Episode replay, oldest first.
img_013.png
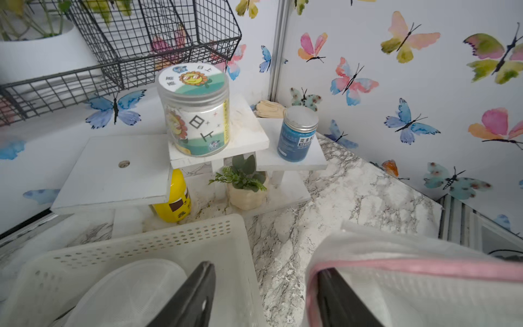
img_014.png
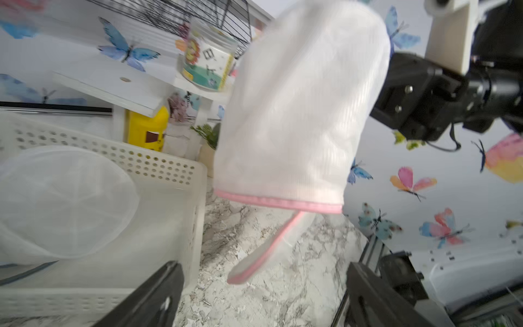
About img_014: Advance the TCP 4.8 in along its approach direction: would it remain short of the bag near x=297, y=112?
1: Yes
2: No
2
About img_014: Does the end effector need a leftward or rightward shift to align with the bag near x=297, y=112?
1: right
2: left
1
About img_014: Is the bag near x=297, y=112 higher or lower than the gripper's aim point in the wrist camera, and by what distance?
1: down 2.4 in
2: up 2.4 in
2
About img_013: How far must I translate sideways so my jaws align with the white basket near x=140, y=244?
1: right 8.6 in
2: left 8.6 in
2
